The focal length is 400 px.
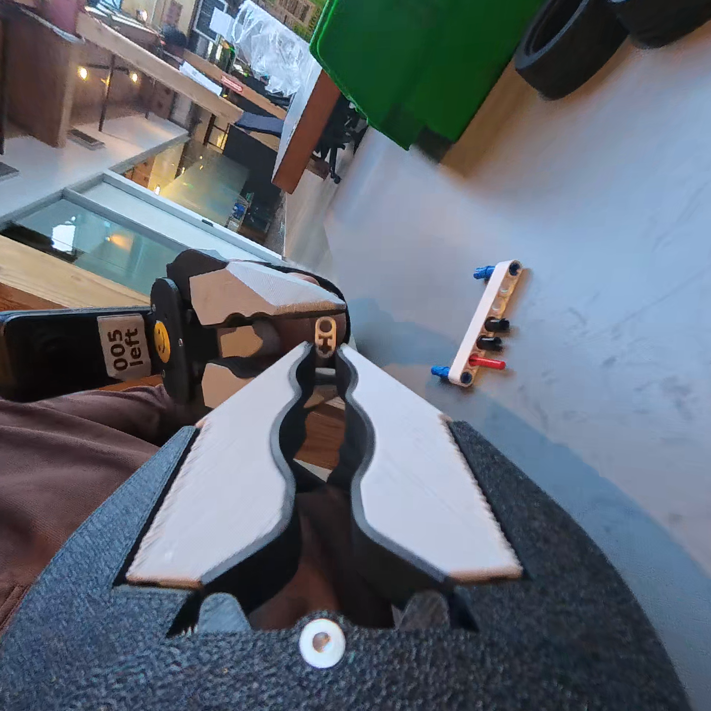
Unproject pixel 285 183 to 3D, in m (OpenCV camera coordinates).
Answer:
(-0.100, -0.233, 0.566)

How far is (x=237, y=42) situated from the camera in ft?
2.276

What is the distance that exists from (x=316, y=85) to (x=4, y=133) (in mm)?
5244

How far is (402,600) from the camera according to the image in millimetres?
68

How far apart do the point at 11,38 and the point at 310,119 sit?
5.296 metres

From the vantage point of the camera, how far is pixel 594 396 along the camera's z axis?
0.404 ft

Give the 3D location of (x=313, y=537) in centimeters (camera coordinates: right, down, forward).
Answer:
(-3.0, 12.8, 26.7)

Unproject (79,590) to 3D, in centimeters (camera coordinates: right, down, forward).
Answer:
(-4.3, 3.6, 5.5)

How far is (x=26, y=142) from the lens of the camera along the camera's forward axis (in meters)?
4.076

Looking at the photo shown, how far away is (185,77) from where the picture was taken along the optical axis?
4.375 meters

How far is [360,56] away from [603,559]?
0.878ft

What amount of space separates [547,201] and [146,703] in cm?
20.0

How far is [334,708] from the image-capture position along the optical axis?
4.3cm

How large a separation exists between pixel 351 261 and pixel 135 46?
5.402 metres

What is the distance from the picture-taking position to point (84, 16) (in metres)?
3.996

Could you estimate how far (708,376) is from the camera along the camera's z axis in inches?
3.99

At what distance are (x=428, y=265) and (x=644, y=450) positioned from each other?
16.4 centimetres

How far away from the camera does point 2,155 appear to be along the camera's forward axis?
369.4 cm
